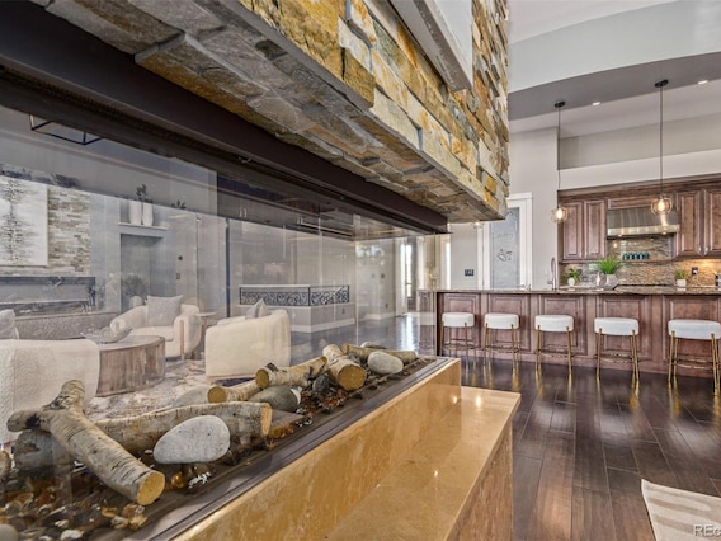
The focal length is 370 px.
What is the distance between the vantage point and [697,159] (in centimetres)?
559

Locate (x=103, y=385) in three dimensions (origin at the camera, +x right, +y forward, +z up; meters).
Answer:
(-0.43, 0.64, -0.19)

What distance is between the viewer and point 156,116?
0.58m

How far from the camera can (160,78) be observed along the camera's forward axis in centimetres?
58

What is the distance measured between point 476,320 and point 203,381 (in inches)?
203

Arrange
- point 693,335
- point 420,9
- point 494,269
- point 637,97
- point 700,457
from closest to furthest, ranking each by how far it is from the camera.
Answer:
point 420,9 < point 700,457 < point 693,335 < point 637,97 < point 494,269

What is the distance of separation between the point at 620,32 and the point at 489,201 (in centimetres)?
397

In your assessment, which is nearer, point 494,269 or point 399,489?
point 399,489

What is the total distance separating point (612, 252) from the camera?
21.8ft

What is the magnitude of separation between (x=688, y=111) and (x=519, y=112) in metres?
3.02

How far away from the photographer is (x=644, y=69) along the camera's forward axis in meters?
4.07

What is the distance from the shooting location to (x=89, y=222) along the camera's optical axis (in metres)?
0.60

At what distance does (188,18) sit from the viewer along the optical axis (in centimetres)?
48

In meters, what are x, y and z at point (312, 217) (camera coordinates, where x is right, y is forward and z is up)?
(-0.14, 1.14, 0.16)

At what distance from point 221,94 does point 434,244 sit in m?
2.04

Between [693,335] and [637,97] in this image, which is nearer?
[693,335]

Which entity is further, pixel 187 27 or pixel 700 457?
pixel 700 457

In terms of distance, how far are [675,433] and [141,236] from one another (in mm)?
3632

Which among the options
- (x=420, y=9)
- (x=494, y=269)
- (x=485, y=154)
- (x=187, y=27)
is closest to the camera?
(x=187, y=27)

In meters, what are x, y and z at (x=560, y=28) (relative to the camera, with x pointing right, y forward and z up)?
(2.35, 4.33, 2.83)

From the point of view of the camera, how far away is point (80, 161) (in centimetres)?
58

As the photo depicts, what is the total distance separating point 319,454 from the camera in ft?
2.61

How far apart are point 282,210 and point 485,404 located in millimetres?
1309
